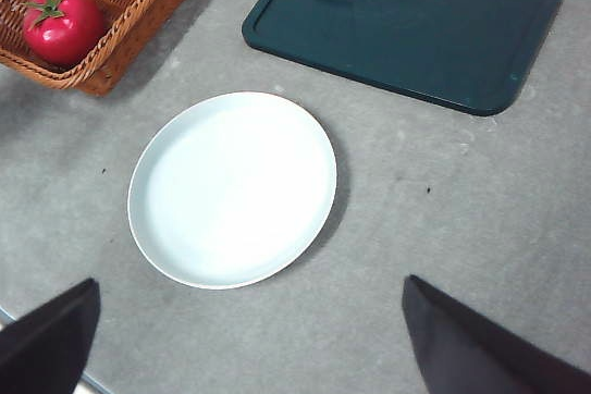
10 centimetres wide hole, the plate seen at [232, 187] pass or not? No.
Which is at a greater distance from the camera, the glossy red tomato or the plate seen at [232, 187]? The glossy red tomato.
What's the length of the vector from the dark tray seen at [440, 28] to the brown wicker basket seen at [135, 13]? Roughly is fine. Approximately 29 centimetres.
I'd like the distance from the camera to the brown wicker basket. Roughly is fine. Approximately 48 centimetres.
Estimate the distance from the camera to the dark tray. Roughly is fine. Approximately 45 centimetres.
